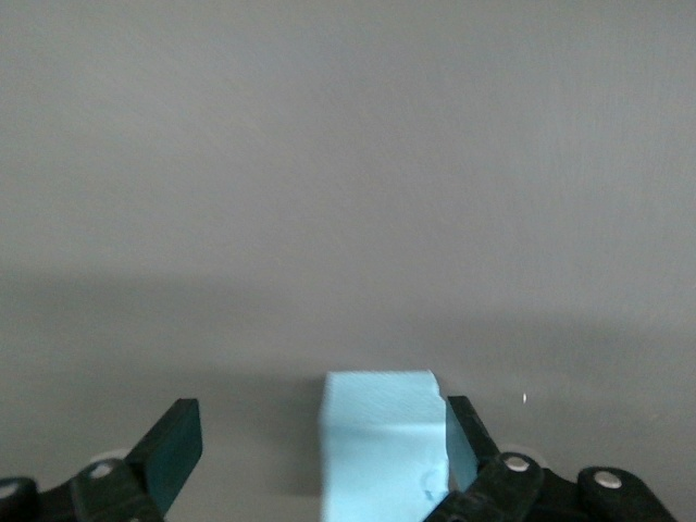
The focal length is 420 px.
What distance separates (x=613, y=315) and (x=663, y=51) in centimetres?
14.1

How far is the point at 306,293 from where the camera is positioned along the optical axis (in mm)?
238

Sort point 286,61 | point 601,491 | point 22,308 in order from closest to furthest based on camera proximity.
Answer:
point 601,491 < point 286,61 < point 22,308

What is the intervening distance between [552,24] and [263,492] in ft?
1.01

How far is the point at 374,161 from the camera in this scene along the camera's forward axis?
0.748 feet

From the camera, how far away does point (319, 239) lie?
0.23 metres

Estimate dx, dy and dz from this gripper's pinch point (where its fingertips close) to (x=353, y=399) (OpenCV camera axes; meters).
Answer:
(0.012, 0.010, 0.062)

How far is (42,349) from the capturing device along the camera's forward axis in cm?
24.8

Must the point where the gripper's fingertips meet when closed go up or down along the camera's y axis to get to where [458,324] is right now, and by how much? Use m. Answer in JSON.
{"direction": "up", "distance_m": 0.029}

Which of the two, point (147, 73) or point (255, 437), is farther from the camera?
point (255, 437)

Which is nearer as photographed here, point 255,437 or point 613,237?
point 613,237

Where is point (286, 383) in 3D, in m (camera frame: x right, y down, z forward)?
(-0.038, 0.069, 0.245)

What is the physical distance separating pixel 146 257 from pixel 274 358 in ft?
0.31

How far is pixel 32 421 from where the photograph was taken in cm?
25.3

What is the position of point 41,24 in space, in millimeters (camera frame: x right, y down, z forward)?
(-167, -130, 226)

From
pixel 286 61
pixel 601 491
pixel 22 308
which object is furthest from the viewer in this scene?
pixel 22 308

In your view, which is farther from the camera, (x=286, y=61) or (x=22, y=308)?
(x=22, y=308)

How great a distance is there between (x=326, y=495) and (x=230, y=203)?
163 mm

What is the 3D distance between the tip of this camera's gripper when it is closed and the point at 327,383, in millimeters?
77

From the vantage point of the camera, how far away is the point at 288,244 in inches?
9.25

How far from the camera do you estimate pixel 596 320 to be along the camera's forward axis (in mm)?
235

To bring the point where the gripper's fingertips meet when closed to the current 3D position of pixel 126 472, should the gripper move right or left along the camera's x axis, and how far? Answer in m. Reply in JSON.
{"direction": "left", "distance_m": 0.046}

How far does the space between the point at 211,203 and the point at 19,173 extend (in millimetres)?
111

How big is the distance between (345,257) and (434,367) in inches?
3.19

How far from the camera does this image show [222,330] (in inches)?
9.55

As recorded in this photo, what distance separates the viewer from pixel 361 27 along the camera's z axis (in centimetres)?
22.0

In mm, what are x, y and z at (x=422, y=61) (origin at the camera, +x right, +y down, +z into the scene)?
(37, -108, 221)
